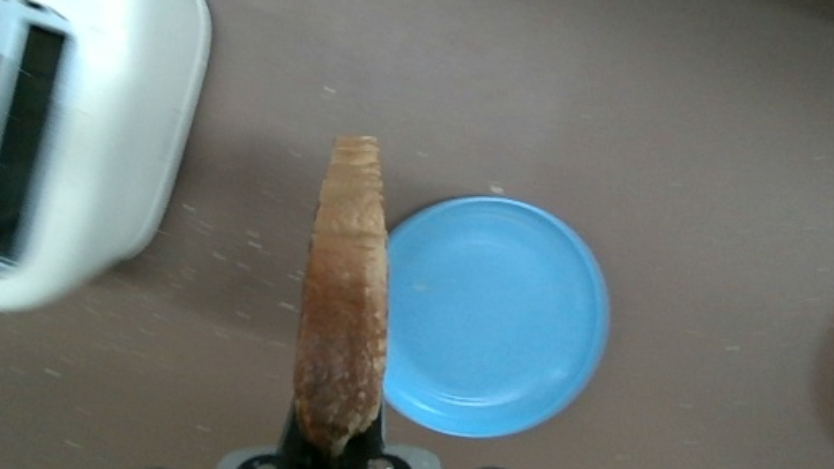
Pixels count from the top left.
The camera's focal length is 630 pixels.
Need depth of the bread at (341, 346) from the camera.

about 0.133 m

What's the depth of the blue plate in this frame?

about 0.516 m

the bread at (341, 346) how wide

about 0.019 m

